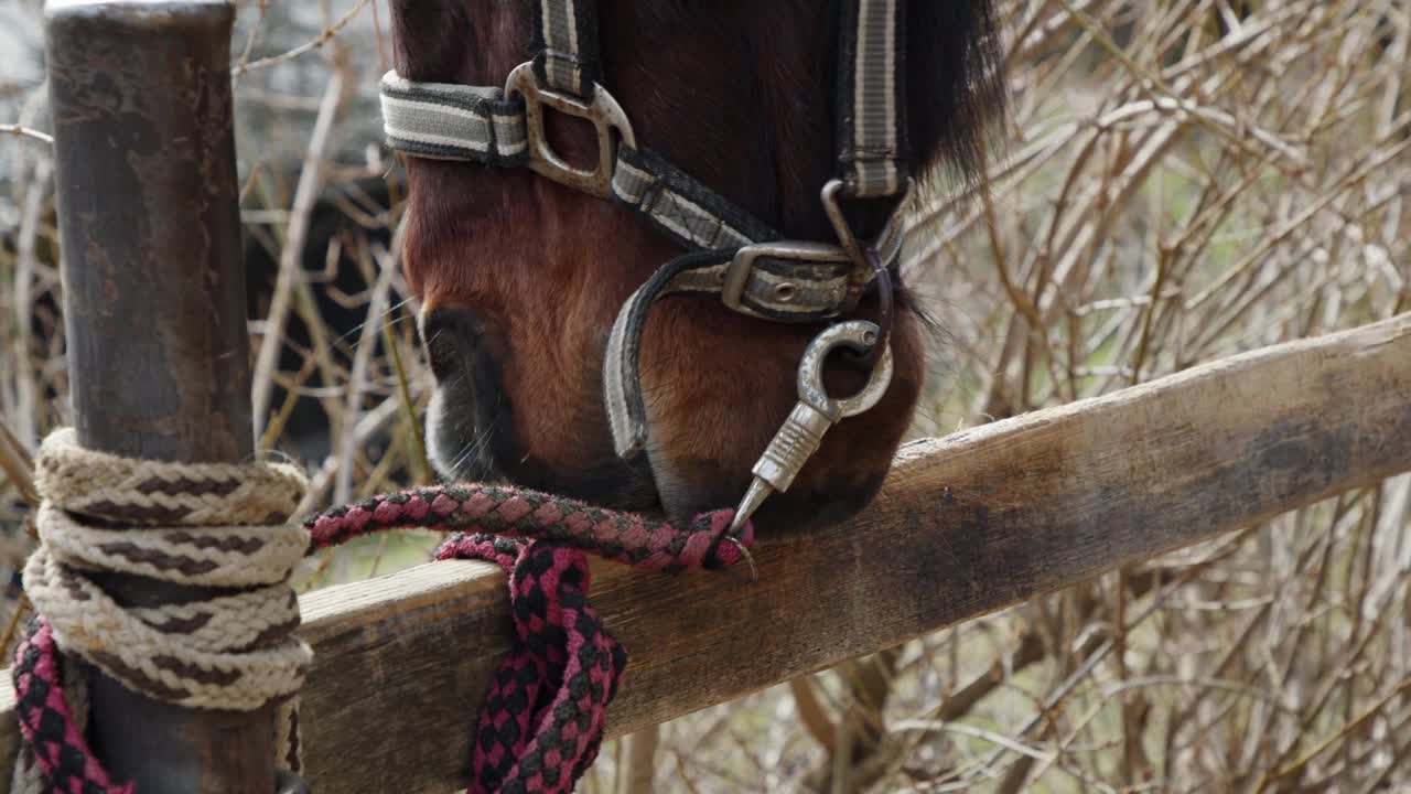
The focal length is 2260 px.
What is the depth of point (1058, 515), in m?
1.46
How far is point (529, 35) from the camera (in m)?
1.20
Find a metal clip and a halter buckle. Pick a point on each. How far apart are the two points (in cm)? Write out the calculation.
Metal clip: pixel (815, 412), depth ~ 114.0 cm
Halter buckle: pixel (575, 109), depth ~ 118.3 cm
Gap in the image plane ~ 20.1 cm
Depth gap = 118.3 - 114.0 = 4.3 cm
Total distance = sqrt(gap in the image plane**2 + depth gap**2) = sqrt(20.1**2 + 4.3**2) = 20.6 cm
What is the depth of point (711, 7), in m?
1.20
